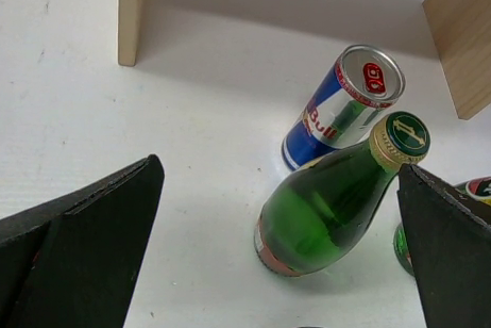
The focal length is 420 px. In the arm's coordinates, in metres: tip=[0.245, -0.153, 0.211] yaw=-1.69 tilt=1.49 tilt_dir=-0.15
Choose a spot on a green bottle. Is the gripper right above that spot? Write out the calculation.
Green bottle: at (328, 209)
Where the gripper would land: (185, 289)
Gap right in the picture ≈ 0.060 m
Gap up in the picture ≈ 0.026 m
Picture right, in the arm's axes = (cos(yaw), sin(yaw)) = (cos(-1.69), sin(-1.69)) = (-0.119, -0.993)
Picture up, in the arm's axes = (-sin(yaw), cos(yaw)) = (0.993, -0.119)
Move = gap right × picture right + gap up × picture up = 0.060 × (-0.119, -0.993) + 0.026 × (0.993, -0.119) = (0.019, -0.063) m
Goal = tip + move = (0.245, -0.153) + (0.019, -0.063) = (0.264, -0.216) m
Length of the move = √(0.019² + (-0.063)²) = 0.066 m
Lined up (within 0.02 m)? 0.066 ≥ 0.02, so no
